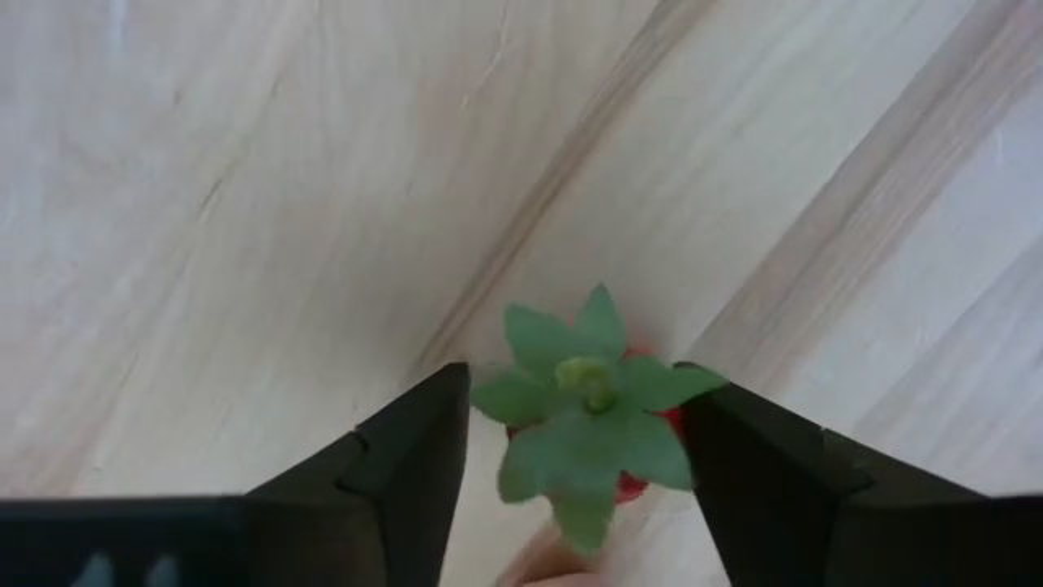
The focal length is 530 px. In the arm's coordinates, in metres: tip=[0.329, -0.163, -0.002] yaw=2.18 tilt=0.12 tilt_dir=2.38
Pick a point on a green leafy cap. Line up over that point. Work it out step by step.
Green leafy cap: pixel (585, 414)
Where the gripper would land: (574, 390)
Offset right in the picture ≈ -0.002 m
Offset up in the picture ≈ 0.005 m (as if seen from straight overhead; perspective puts the point's pixel below the landing spot)
Picture right, in the arm's axes = (cos(yaw), sin(yaw)) = (cos(2.18), sin(2.18)) = (-0.572, 0.820)
Picture up, in the arm's axes = (-sin(yaw), cos(yaw)) = (-0.820, -0.572)
Move = offset right · picture right + offset up · picture up = -0.002 · (-0.572, 0.820) + 0.005 · (-0.820, -0.572) = (-0.003, -0.004) m
Goal = tip + move = (0.329, -0.163) + (-0.003, -0.004) = (0.326, -0.167) m
Length of the move = √((-0.003)² + (-0.004)²) = 0.005 m
Lined up before moving (within 0.02 m)? 0.005 < 0.02, so yes
